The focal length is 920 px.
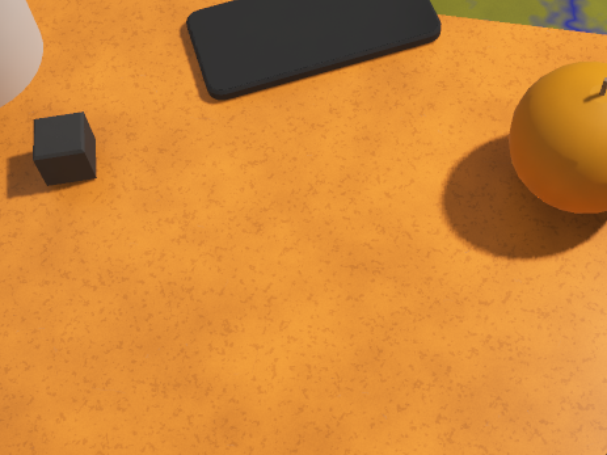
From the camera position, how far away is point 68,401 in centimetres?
43.6

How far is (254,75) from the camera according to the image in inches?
20.46

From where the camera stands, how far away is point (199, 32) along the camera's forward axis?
0.539 metres

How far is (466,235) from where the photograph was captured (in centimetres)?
46.8

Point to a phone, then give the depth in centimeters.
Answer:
(311, 28), 53.5 centimeters

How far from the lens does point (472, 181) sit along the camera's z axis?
48.4cm

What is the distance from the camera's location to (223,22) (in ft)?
1.776

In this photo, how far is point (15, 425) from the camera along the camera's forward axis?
432mm

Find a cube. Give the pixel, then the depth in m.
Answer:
[64, 148], 0.478 m

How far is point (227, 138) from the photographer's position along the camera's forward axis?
20.03 inches
